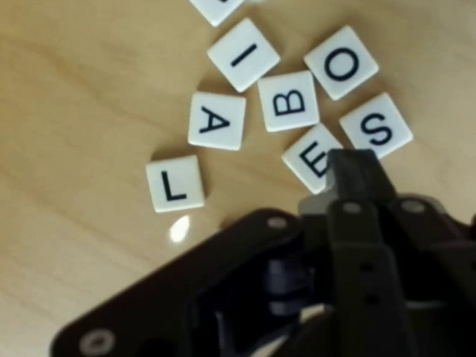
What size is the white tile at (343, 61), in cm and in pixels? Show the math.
Physical size ≈ 1.9 cm
Opposite edges: (317, 80), (364, 46)
Apparent size = √((364 − 317)² + (80 − 46)²) = 58 px
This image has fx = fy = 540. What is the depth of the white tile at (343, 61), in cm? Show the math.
Distance from the camera = focal length × physical size ÷ apparent size = 540 × 1.9 ÷ 58 = 17.7 cm
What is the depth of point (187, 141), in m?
0.191
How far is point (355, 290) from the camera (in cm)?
9.1
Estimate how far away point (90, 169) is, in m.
0.197
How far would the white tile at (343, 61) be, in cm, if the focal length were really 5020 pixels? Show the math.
Distance from the camera = focal length × physical size ÷ apparent size = 5020 × 1.9 ÷ 58 = 164.4 cm
